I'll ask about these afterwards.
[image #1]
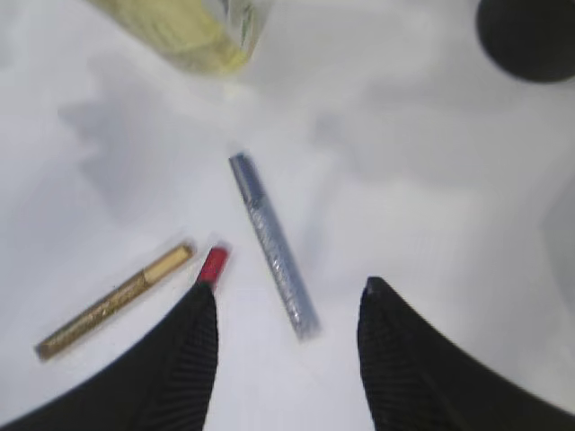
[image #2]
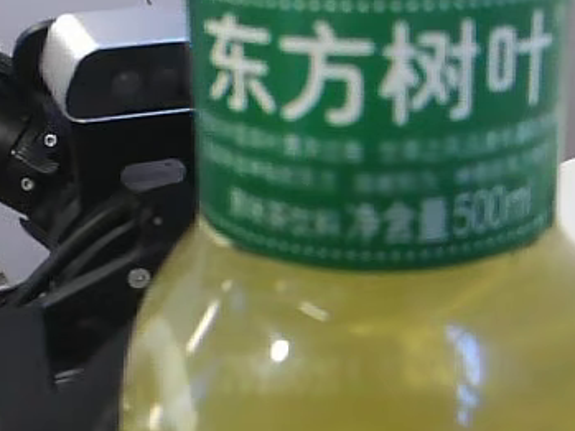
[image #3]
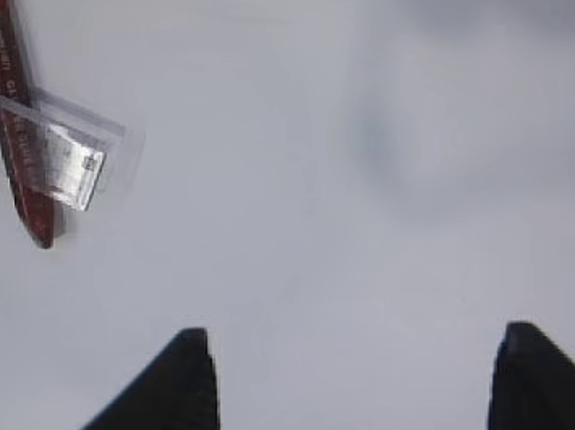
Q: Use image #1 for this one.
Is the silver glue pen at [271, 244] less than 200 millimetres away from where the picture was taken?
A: no
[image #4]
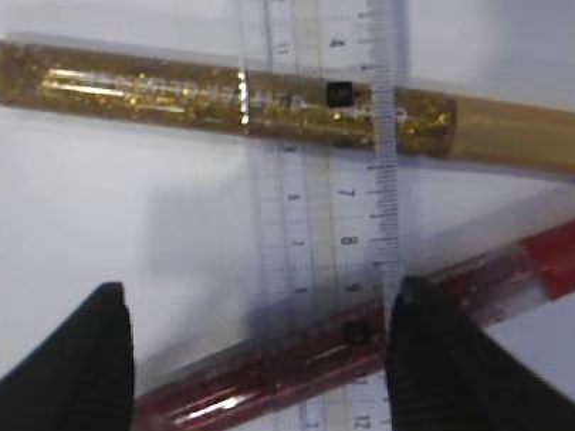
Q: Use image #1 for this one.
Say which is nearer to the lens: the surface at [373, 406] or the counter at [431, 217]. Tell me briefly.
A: Going with the surface at [373, 406].
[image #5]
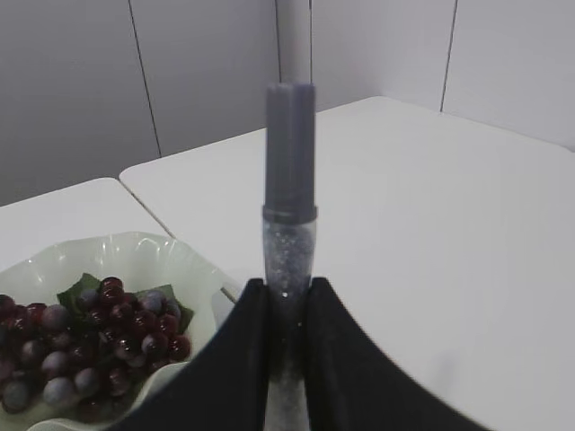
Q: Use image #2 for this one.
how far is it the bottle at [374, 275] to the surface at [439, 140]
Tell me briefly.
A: Close to 14 millimetres.
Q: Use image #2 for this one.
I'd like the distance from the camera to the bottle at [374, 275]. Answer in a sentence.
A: It's 75 millimetres away.
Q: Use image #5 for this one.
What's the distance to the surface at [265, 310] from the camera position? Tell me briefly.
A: 100 millimetres or so.
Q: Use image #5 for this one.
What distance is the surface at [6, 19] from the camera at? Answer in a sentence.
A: I'd say 884 millimetres.
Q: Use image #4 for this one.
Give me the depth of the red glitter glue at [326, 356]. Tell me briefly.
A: About 153 millimetres from the camera.
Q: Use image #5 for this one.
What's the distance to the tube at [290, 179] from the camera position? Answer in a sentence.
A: I'd estimate 98 millimetres.
